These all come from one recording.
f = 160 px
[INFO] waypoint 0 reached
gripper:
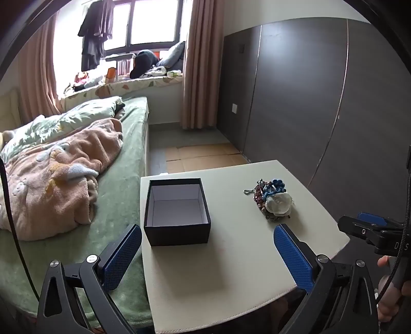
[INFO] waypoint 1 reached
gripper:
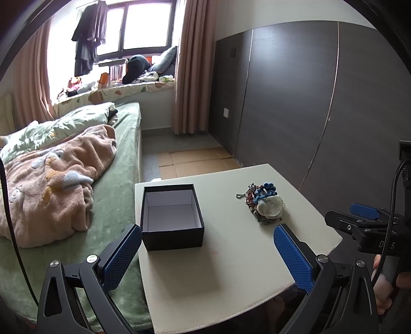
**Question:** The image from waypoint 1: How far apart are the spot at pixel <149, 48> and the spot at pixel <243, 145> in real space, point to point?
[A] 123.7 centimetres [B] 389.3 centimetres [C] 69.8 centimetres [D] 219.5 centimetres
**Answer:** [D]

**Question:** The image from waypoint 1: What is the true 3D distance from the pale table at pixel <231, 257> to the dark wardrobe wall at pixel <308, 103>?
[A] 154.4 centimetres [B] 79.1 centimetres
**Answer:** [B]

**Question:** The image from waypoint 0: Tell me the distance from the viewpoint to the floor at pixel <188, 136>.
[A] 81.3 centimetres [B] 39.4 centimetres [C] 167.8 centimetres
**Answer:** [C]

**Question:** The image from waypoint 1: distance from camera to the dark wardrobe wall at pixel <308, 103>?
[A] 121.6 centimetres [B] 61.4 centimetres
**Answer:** [B]

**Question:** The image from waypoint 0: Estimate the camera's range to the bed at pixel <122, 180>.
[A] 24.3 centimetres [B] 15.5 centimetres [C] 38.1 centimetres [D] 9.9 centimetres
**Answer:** [C]

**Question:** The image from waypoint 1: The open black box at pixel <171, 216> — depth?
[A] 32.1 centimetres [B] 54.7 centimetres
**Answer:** [A]

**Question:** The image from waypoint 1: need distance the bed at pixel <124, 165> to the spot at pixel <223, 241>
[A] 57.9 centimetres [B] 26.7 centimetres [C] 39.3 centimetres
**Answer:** [C]

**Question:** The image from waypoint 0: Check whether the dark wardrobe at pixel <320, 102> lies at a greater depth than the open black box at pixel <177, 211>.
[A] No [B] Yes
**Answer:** [B]

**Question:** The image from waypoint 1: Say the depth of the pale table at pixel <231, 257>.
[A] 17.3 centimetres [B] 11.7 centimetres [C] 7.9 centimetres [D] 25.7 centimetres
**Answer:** [D]

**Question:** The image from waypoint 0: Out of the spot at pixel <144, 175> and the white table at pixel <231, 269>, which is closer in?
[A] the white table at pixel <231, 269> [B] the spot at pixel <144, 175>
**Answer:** [A]

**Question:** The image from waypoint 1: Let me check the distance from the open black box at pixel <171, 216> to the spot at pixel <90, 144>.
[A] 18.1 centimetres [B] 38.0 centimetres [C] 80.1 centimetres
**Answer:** [B]

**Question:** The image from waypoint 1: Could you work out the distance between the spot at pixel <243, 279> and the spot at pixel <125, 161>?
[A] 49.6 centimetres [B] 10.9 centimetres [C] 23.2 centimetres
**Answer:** [A]

